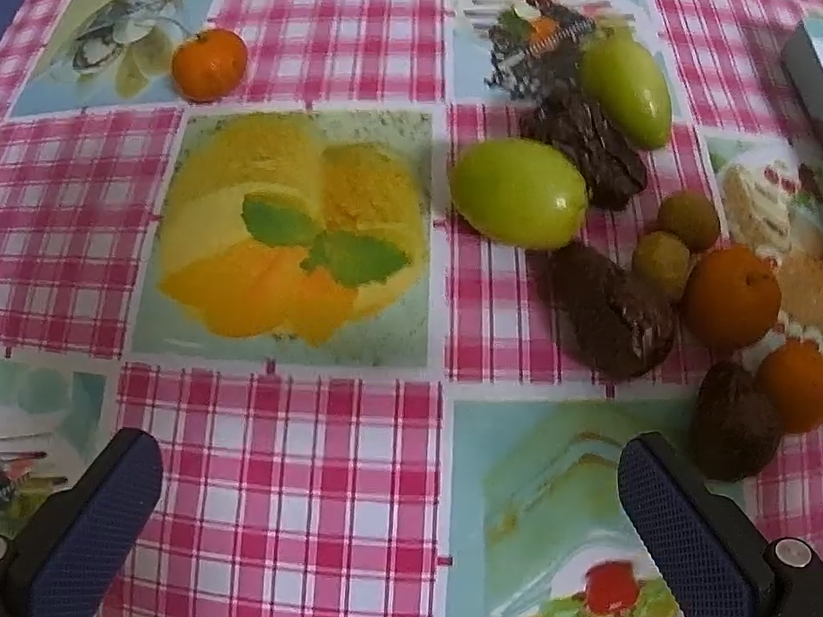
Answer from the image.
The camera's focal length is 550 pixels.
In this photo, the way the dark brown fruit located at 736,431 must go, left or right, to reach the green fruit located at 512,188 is left.
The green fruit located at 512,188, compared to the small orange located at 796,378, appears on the left side in the image.
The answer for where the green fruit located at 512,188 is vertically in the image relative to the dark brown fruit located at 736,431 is up.
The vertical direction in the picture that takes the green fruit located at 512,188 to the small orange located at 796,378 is down.
